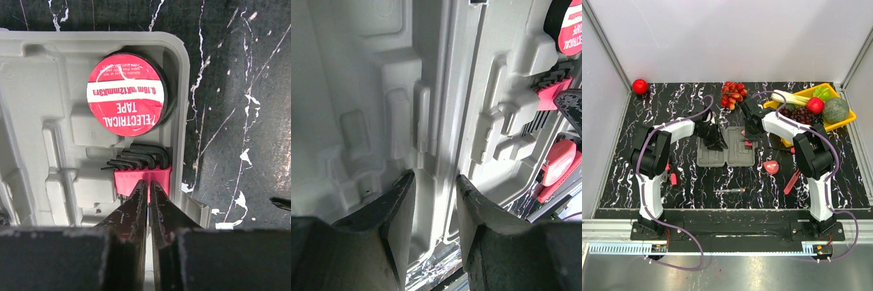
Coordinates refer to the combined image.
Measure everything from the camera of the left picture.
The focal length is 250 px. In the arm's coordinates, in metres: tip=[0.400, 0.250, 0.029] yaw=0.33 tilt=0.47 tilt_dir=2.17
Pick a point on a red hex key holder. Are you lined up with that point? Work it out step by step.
Red hex key holder: pixel (131, 175)
Going straight down, the gripper lands at: (149, 188)
Error right in the picture ≈ -0.012 m
Error up in the picture ≈ 0.006 m
Picture right, in the arm's axes = (cos(yaw), sin(yaw)) = (cos(0.33), sin(0.33)) = (0.946, 0.324)
Picture up, in the arm's axes = (-sin(yaw), cos(yaw)) = (-0.324, 0.946)
Move = error right * picture right + error up * picture up = -0.012 * (0.946, 0.324) + 0.006 * (-0.324, 0.946) = (-0.013, 0.002) m
Goal = tip + move = (0.400, 0.250) + (-0.013, 0.002) = (0.387, 0.252) m
Length of the move = sqrt((-0.013)^2 + 0.002^2) = 0.013 m
Lined up (within 0.02 m)? 0.013 < 0.02, so yes
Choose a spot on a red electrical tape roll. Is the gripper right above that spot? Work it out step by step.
Red electrical tape roll: pixel (126, 94)
Going straight down, the gripper lands at: (149, 188)
Error right in the picture ≈ -0.011 m
Error up in the picture ≈ 0.055 m
Picture right, in the arm's axes = (cos(yaw), sin(yaw)) = (cos(0.33), sin(0.33)) = (0.946, 0.324)
Picture up, in the arm's axes = (-sin(yaw), cos(yaw)) = (-0.324, 0.946)
Move = error right * picture right + error up * picture up = -0.011 * (0.946, 0.324) + 0.055 * (-0.324, 0.946) = (-0.028, 0.048) m
Goal = tip + move = (0.400, 0.250) + (-0.028, 0.048) = (0.372, 0.298) m
Length of the move = sqrt((-0.028)^2 + 0.048^2) = 0.056 m
Lined up (within 0.02 m)? 0.056 >= 0.02, so no
